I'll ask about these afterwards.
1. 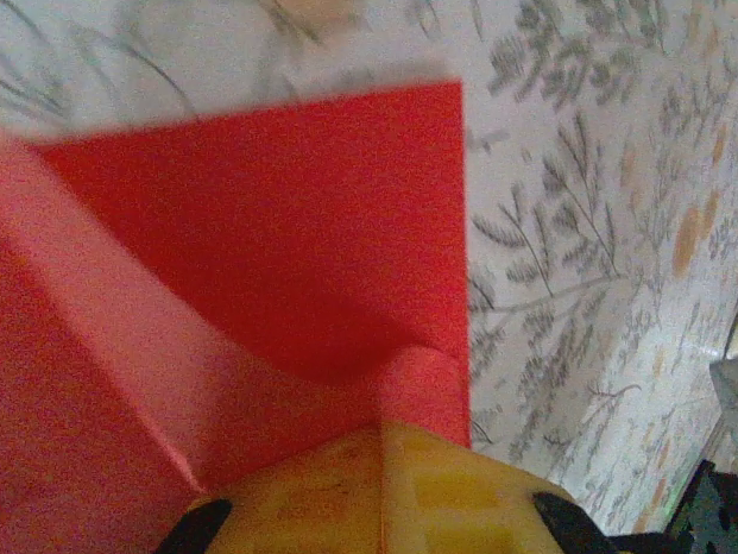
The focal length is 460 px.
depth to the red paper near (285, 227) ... 6.8 cm.
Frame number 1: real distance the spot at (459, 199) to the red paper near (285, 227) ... 4.3 cm.
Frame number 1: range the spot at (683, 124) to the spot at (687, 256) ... 8.2 cm.
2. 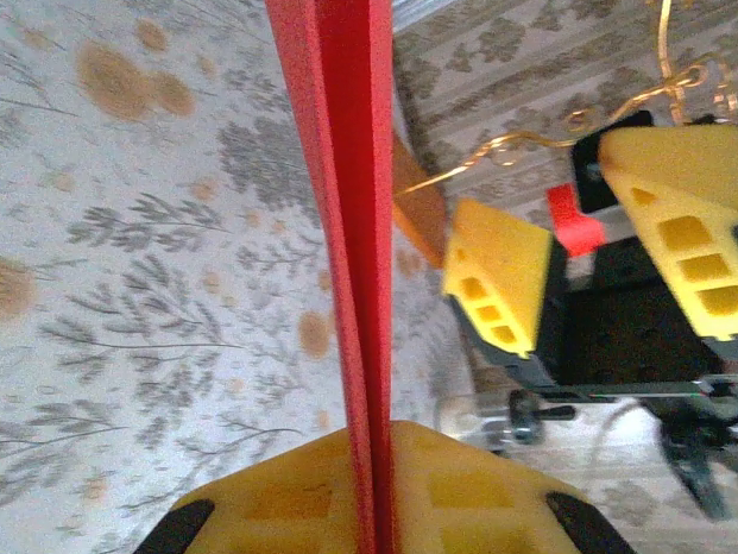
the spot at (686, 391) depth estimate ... 15.3 cm.
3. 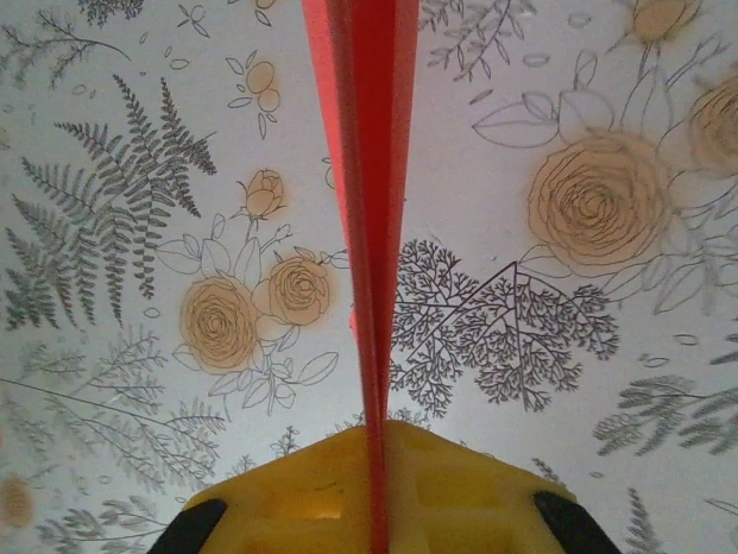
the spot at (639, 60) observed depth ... 13.1 cm.
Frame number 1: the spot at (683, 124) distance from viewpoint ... 19.2 cm.
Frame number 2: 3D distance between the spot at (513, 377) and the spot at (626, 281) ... 6.0 cm.
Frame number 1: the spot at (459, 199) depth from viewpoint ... 9.6 cm.
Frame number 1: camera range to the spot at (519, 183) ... 11.3 cm.
